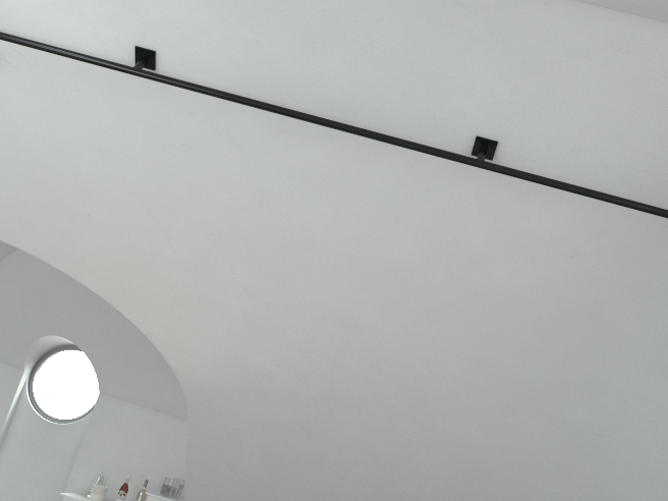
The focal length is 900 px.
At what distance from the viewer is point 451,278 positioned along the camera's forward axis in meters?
5.31

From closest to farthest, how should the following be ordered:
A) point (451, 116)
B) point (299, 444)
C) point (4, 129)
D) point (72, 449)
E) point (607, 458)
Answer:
point (451, 116), point (4, 129), point (607, 458), point (299, 444), point (72, 449)

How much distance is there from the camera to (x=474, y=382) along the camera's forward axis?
5775 mm

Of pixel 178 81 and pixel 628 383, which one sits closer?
pixel 178 81

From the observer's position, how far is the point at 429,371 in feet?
19.1

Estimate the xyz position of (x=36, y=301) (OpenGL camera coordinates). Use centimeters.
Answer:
(-280, -48, -846)

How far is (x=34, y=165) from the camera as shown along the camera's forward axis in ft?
18.5

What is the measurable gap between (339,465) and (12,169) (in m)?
3.10

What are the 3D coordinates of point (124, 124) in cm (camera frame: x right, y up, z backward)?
(-121, 73, -525)

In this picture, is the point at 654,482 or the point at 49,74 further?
the point at 654,482

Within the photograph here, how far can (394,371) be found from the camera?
19.4 ft

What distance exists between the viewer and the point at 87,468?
28.7 ft

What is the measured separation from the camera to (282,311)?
5836mm

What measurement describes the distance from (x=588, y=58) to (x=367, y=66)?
1.08m

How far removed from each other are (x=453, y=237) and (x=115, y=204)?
2123 millimetres

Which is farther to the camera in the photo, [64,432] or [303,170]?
[64,432]

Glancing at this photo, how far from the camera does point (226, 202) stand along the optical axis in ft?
17.7

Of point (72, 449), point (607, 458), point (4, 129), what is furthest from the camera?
point (72, 449)

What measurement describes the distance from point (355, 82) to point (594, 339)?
6.82 ft

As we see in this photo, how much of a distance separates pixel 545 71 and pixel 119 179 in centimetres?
263

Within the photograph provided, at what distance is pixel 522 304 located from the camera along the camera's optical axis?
5.29m

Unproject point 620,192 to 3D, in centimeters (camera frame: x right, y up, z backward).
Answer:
(148, 30, -468)

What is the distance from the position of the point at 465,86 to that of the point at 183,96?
157cm
